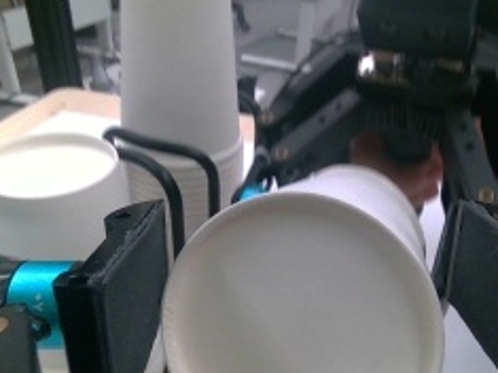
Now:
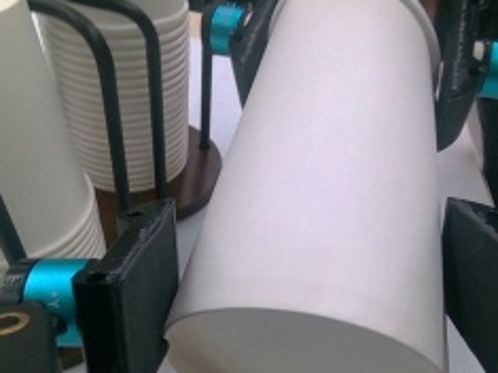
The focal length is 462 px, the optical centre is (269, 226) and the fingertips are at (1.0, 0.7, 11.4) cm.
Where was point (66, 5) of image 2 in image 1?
[147, 155]
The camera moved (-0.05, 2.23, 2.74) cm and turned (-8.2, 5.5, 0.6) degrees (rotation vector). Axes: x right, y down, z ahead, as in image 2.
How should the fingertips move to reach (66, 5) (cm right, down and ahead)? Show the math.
Match in image 1: (147, 155)
Lens distortion: small
Without the rotation = (147, 155) rotated by (8.2, -5.5, -0.6) degrees = (92, 83)
Disparity in y = 83 - 5 = 78 px
Pixels from centre = 83 - 226 = -143 px
Depth = (focal length * move down - pixels from centre * move ahead) / disparity = (462 * 2.23 - (-143) * 2.74) / 78 = (1030.26 - (-391.82)) / 78 = 1422.08 / 78 = 18.2 cm
Right of the camera = (x - centre x) * depth / focal length = (66 - 269) * 18.2 / 462 = -8.0 cm
Down from the camera = (y - centre y) * depth / focal length = (5 - 226) * 18.2 / 462 = -8.7 cm
Offset = (right, down, depth) - fingertips = (-8.0, -8.7, 18.2) - (1.0, 0.7, 11.4) = (-9.0, -9.4, 6.8) cm
Between the fingers? no
